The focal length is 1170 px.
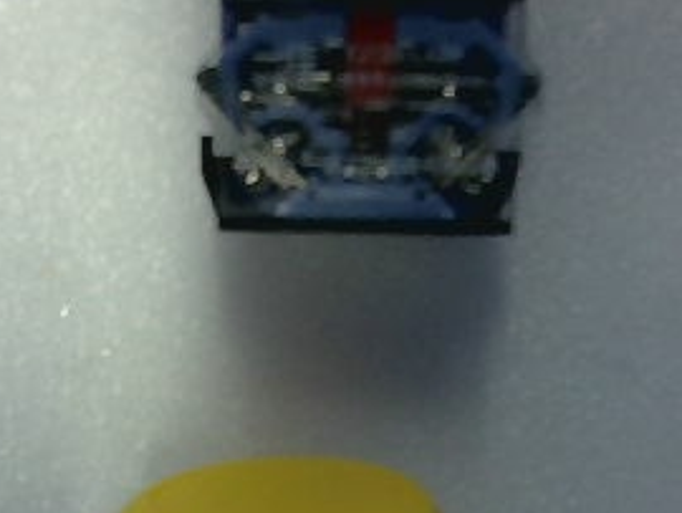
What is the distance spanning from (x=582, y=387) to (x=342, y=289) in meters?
0.035

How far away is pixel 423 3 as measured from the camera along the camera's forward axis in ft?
0.416

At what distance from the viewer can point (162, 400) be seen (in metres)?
0.156

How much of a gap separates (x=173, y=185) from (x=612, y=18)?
0.062 metres

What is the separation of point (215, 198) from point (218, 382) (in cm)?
3.6

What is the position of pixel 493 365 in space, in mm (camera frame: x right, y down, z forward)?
(21, 15, 159)

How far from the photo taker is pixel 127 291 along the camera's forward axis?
15.5cm

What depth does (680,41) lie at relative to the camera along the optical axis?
15.9 cm

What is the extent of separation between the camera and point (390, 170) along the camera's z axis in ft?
0.419

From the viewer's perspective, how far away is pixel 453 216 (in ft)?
0.422

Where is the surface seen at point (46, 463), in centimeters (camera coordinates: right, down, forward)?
(-4.0, 2.8, 15.5)

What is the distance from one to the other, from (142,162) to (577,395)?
0.066 m

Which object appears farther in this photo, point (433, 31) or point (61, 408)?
point (61, 408)

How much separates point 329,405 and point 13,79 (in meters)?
0.060

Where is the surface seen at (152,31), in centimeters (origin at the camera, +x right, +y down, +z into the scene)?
(-2.4, -2.9, 15.4)

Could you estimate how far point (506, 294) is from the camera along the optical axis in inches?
6.25

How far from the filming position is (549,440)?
0.160 metres

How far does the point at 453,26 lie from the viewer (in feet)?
0.418

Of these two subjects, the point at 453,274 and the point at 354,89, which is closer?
the point at 354,89

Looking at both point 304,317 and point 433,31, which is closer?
point 433,31

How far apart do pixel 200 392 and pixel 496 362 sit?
40 millimetres
